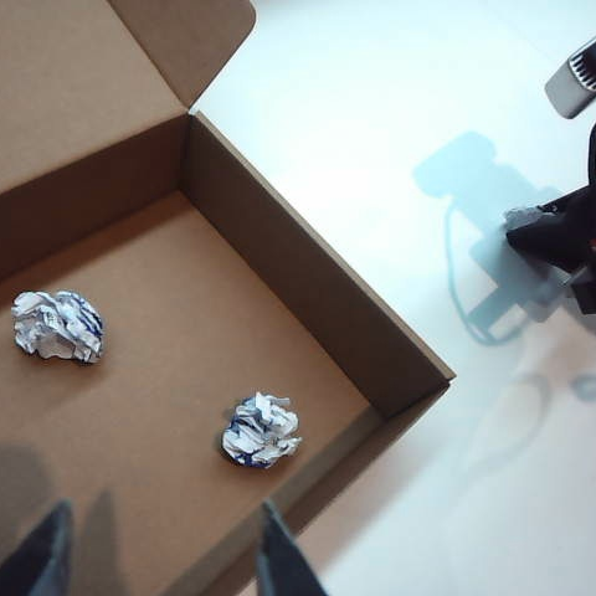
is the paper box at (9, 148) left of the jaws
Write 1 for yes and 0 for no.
1

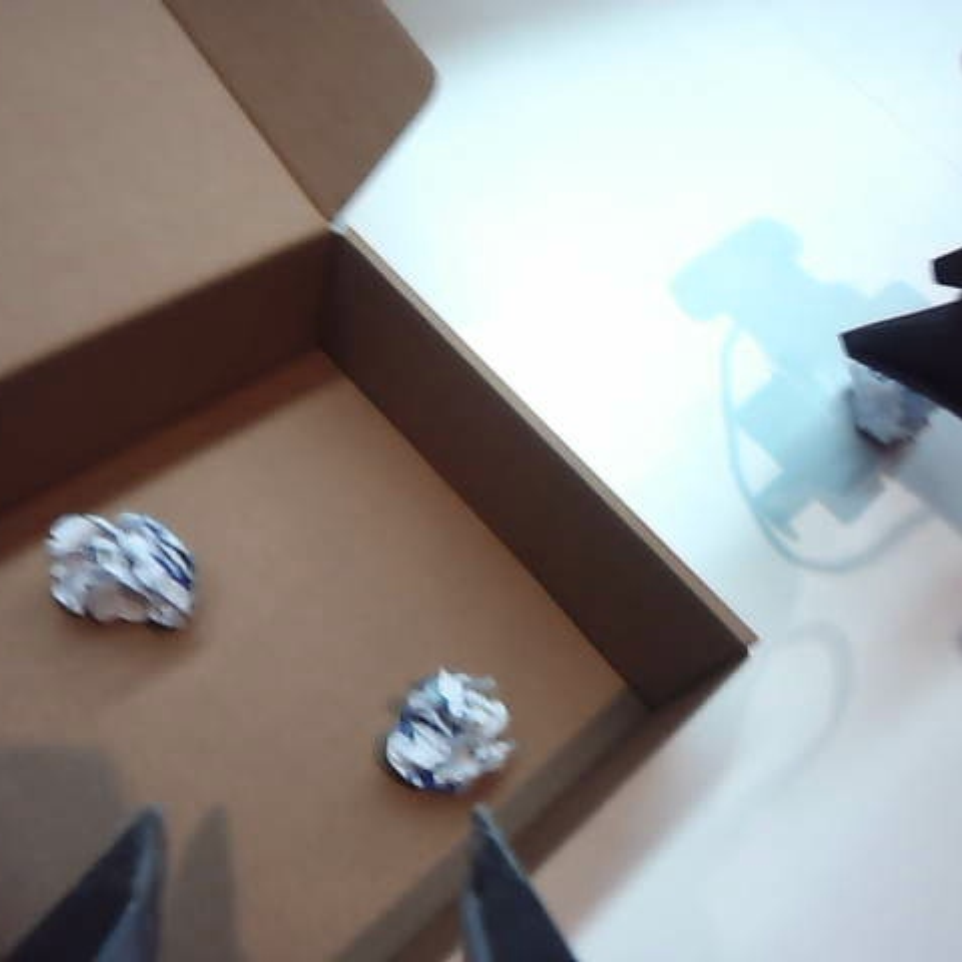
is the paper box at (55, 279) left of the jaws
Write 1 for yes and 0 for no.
1

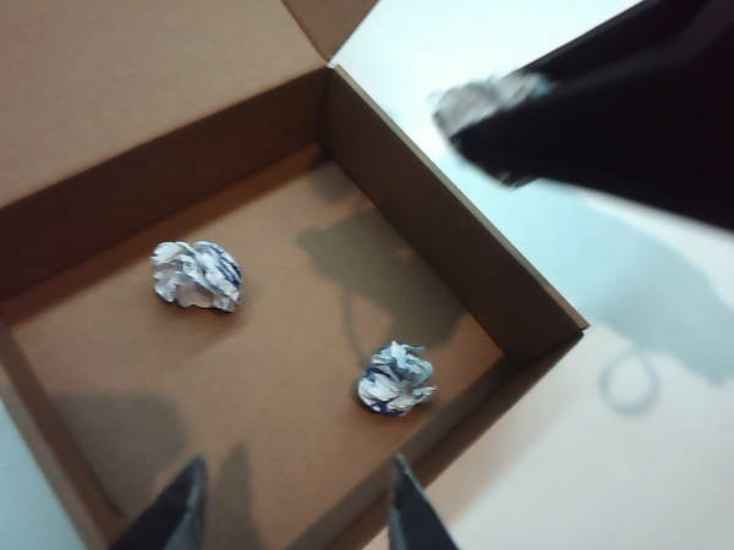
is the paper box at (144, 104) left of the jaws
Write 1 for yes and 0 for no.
1

